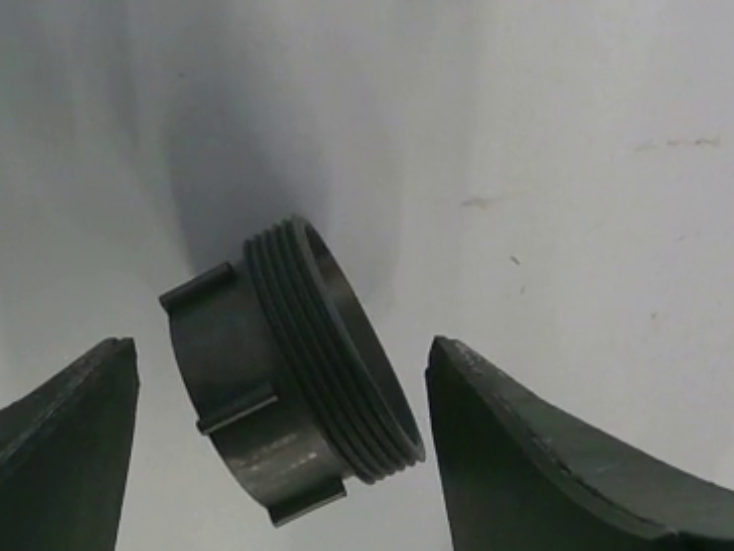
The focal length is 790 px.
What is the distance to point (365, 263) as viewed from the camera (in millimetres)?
203

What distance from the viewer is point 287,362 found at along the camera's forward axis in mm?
145

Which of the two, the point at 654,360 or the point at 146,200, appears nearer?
the point at 146,200

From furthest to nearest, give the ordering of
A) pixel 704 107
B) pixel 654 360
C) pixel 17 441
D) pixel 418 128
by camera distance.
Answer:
pixel 654 360
pixel 704 107
pixel 418 128
pixel 17 441

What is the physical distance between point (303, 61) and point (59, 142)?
57mm

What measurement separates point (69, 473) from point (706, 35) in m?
0.19

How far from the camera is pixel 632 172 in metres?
0.22

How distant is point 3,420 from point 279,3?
10.9 centimetres

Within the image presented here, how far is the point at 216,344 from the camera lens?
0.15 meters

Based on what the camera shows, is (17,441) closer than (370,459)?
Yes

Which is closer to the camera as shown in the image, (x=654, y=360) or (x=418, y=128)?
(x=418, y=128)

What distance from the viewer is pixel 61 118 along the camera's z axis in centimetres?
16.3

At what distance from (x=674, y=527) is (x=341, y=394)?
0.08 meters

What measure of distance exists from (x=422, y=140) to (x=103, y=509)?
11.6cm

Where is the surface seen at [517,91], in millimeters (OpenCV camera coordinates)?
(36, -46, 197)

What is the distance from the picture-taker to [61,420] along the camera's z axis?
3.88 inches

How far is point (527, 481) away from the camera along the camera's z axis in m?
0.09

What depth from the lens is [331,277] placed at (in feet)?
0.61

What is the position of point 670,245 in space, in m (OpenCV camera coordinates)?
(0.086, -0.009, 0.234)

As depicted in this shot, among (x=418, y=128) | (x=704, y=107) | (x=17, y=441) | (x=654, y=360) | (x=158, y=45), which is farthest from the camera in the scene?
(x=654, y=360)

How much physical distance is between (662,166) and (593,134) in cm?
2.5

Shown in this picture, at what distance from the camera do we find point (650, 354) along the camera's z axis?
0.25 m

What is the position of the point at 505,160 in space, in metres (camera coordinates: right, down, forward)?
(0.034, -0.030, 0.204)
